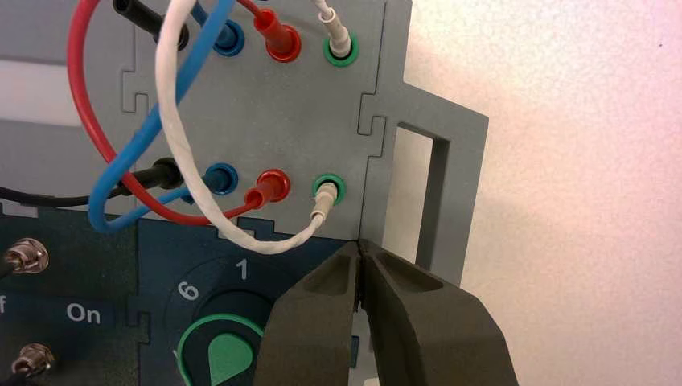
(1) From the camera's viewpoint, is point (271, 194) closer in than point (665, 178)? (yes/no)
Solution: Yes
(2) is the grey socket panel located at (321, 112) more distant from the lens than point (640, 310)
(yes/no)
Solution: No
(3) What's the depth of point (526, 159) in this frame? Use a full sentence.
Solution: The z-distance from the camera to point (526, 159) is 16.5 cm.
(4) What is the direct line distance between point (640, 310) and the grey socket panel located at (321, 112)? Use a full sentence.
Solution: From point (640, 310) to the grey socket panel located at (321, 112) it is 19.1 cm.
